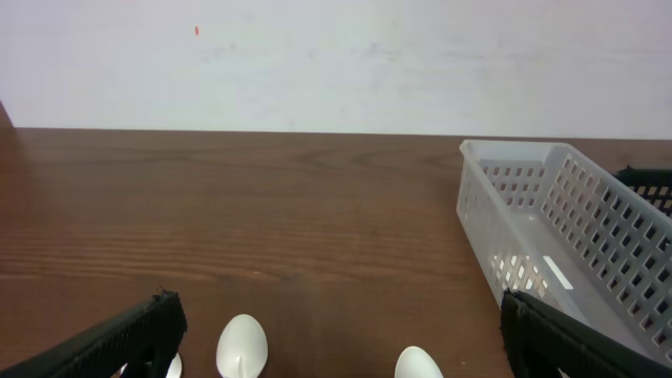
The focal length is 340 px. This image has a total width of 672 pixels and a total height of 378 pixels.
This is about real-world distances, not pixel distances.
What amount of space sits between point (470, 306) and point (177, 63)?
53.6 cm

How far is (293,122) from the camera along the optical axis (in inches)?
23.52

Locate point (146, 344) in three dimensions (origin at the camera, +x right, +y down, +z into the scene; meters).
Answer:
(-0.046, 0.037, 0.081)

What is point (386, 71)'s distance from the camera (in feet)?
1.805

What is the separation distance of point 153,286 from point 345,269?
0.177m

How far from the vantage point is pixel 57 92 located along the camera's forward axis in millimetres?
562

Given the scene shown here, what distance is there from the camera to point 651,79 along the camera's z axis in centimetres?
56.6

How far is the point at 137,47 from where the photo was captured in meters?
0.525

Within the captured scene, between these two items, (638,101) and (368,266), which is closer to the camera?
(368,266)

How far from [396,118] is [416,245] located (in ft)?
0.965

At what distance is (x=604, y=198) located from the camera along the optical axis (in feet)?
1.047

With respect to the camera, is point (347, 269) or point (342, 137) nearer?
point (347, 269)

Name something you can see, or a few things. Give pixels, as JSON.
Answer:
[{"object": "clear basket", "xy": [568, 231]}]

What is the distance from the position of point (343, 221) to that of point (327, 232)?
30 mm

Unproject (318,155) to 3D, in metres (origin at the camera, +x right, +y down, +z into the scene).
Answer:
(-0.031, -0.053, 0.538)

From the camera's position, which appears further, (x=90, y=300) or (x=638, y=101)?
(x=638, y=101)

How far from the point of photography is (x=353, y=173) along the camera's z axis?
1.616ft

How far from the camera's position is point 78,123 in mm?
593
